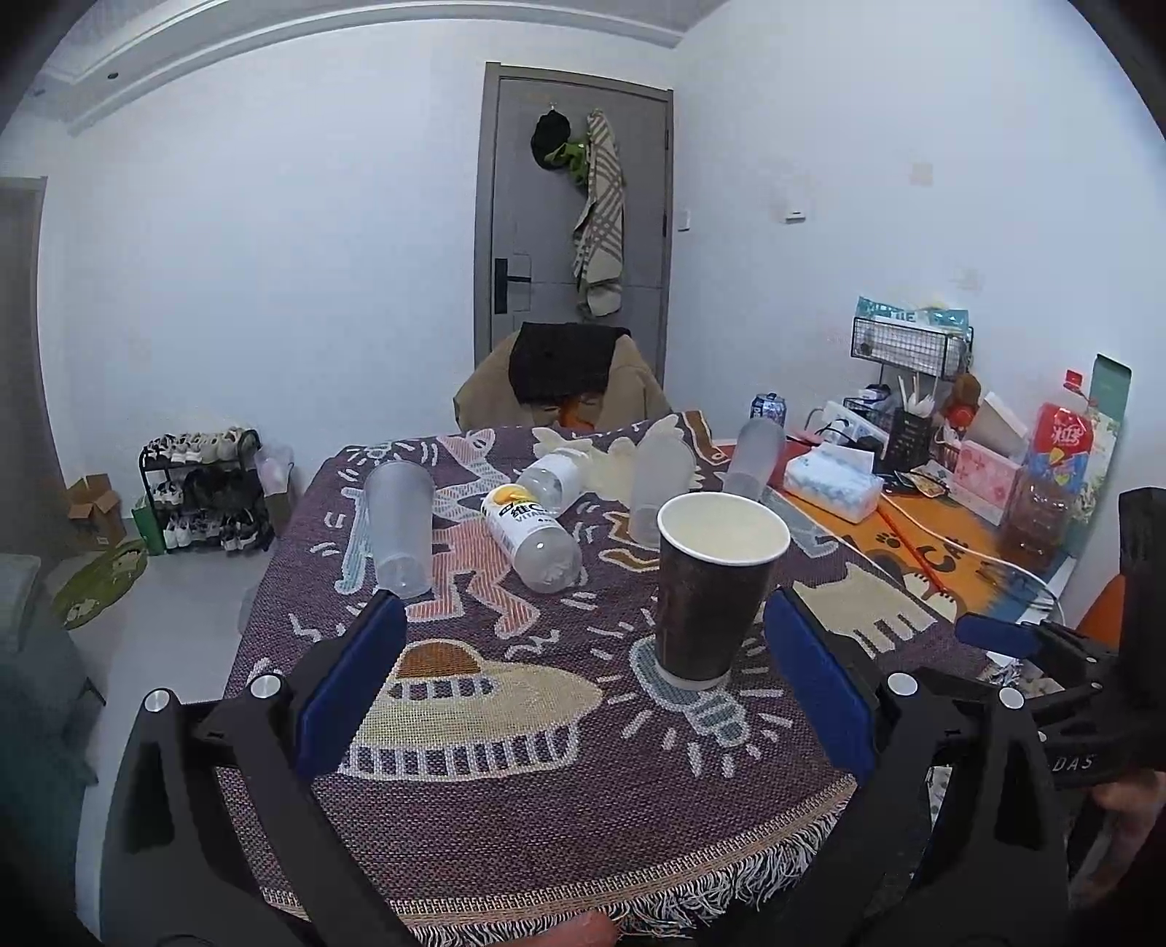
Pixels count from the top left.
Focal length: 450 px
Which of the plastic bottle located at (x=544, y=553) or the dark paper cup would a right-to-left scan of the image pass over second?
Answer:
The plastic bottle.
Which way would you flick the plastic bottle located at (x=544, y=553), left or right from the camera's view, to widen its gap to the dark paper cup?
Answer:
Left.
